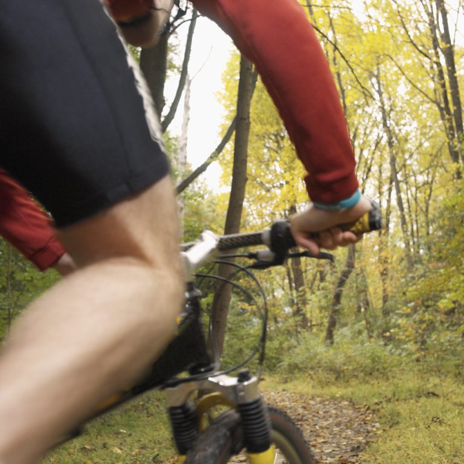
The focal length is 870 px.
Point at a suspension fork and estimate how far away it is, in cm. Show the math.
Pixel: (227, 397)
Opposite edges: (168, 399), (269, 425)
Size in pixels = sqrt((269 - 168)**2 + (425 - 399)**2) = 104 px
Actual size ~ 18.2 cm
Depth = focal length * actual size / size in pixels = 870 * 18.2 / 104 = 152.2 cm
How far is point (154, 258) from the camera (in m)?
0.93
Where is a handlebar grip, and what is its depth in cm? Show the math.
Pixel: (366, 221)
Opposite edges: (344, 230), (380, 213)
Size in pixels = sqrt((380 - 344)**2 + (230 - 213)**2) = 40 px
Actual size ~ 5.5 cm
Depth = focal length * actual size / size in pixels = 870 * 5.5 / 40 = 119.6 cm
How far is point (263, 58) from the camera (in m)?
1.09
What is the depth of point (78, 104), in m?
0.91
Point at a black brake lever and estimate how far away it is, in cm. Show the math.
Pixel: (312, 255)
Opposite edges: (287, 254), (335, 257)
Size in pixels = sqrt((335 - 287)**2 + (257 - 254)**2) = 48 px
Actual size ~ 7.6 cm
Depth = focal length * actual size / size in pixels = 870 * 7.6 / 48 = 137.8 cm
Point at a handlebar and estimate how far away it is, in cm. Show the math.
Pixel: (267, 238)
Opposite edges: (182, 255), (382, 222)
Size in pixels = sqrt((382 - 182)**2 + (255 - 222)**2) = 203 px
Actual size ~ 32.4 cm
Depth = focal length * actual size / size in pixels = 870 * 32.4 / 203 = 138.9 cm
